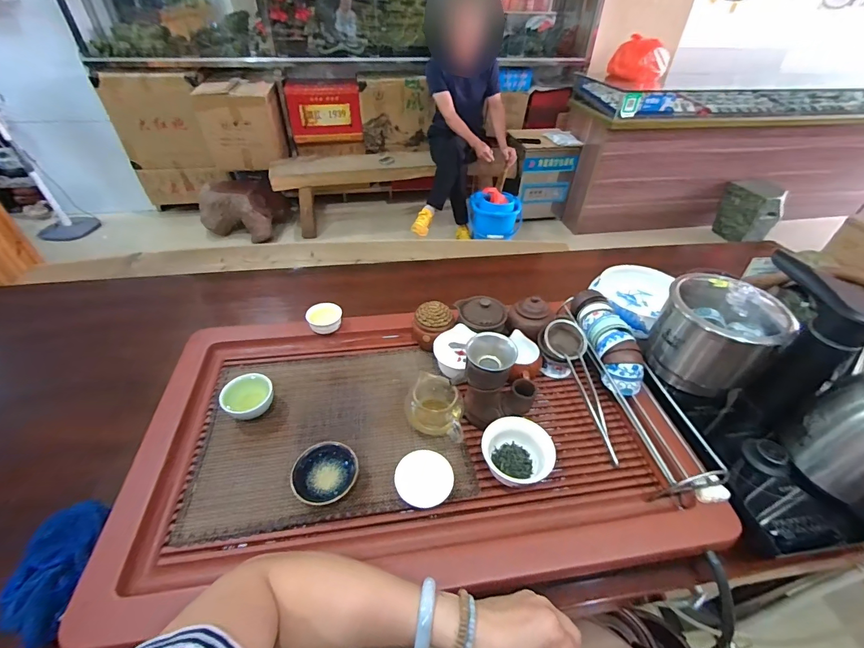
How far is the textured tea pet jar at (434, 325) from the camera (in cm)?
68.4
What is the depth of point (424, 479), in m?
0.49
